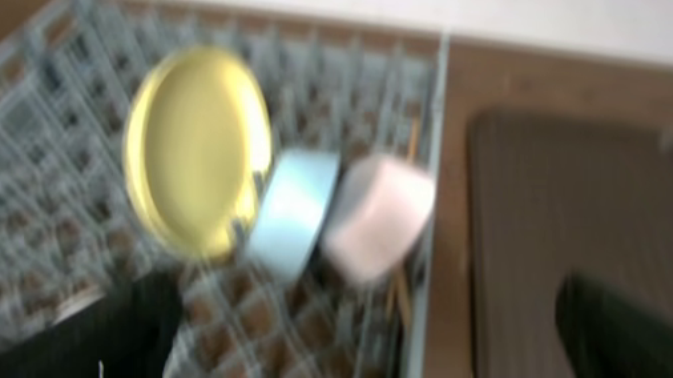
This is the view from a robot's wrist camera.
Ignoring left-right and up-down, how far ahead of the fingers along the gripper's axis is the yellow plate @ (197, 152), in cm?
27.2 cm.
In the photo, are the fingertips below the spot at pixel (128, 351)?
No.
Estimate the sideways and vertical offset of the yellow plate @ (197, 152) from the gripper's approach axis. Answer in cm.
Go 15.3 cm left and 10.9 cm down.
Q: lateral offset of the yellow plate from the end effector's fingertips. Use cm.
My estimate is 15.3 cm left.
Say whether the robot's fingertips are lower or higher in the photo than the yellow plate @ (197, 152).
The robot's fingertips are lower in the photo.
